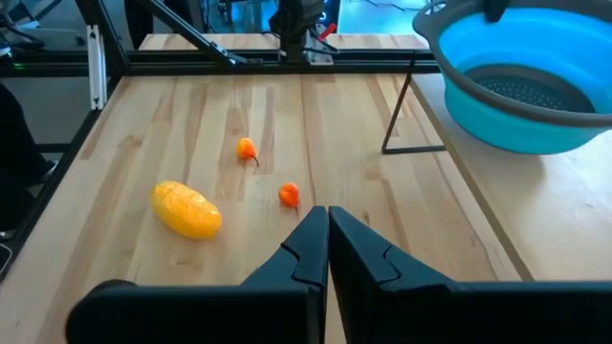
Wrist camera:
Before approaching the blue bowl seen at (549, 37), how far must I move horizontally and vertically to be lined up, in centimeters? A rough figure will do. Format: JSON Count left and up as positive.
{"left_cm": -25, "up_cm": 7}

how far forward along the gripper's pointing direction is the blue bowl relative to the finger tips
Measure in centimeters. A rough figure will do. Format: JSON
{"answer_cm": 26}

